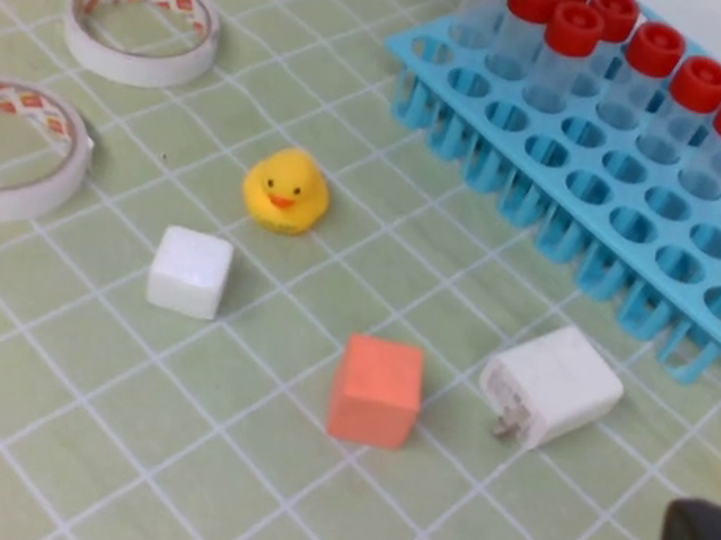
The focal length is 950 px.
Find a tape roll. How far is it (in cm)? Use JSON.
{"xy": [129, 68], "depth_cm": 58.1}
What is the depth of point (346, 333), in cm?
50.7
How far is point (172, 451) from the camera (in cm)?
44.0
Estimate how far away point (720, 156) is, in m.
0.545
